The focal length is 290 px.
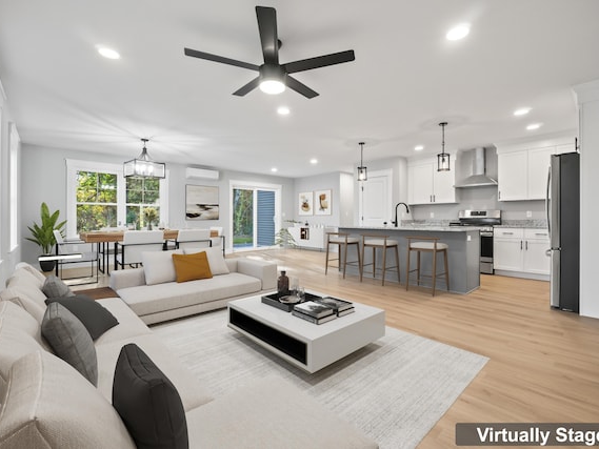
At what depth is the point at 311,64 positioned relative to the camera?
219cm

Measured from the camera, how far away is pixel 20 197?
5.65 m

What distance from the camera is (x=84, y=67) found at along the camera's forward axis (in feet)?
9.48

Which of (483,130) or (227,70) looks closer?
(227,70)

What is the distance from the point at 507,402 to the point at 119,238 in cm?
523

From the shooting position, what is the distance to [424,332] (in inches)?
111

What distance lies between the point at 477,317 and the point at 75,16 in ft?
14.9

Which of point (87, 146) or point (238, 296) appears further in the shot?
point (87, 146)

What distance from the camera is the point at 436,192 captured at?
255 inches

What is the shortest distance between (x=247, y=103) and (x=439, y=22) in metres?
2.35

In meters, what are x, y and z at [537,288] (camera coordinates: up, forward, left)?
(-0.99, 4.47, -3.69)

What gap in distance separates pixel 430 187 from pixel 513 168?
1572mm

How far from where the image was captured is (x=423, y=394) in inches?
73.2

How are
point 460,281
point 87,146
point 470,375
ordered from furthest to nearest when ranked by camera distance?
point 87,146
point 460,281
point 470,375

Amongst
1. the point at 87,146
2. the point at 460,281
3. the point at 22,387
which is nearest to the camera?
the point at 22,387

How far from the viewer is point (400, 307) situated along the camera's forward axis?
3.56 meters

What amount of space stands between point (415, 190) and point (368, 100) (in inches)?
148

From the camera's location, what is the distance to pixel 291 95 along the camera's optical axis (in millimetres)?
3507

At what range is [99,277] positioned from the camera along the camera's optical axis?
5406 mm

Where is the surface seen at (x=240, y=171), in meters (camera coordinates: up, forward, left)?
(1.58, 8.87, 1.76)

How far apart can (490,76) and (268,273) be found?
10.7ft

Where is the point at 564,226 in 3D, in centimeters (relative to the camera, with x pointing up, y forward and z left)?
(-2, 345, -318)

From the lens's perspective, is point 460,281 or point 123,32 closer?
point 123,32
